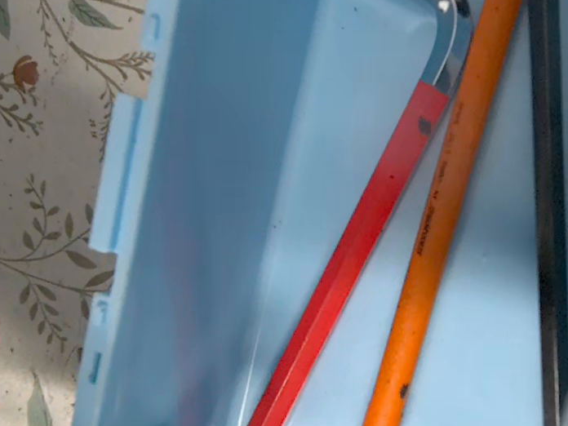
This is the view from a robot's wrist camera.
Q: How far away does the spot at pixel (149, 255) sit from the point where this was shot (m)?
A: Somewhere near 0.130 metres.
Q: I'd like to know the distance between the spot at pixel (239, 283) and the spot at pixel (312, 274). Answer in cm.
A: It comes to 2.4 centimetres.
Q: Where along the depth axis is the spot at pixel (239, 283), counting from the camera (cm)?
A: 17.1 centimetres from the camera.
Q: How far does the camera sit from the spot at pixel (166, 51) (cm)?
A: 12.1 centimetres or so.
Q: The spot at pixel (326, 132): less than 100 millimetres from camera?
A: no
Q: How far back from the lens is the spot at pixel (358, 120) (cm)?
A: It's about 17.2 centimetres away.
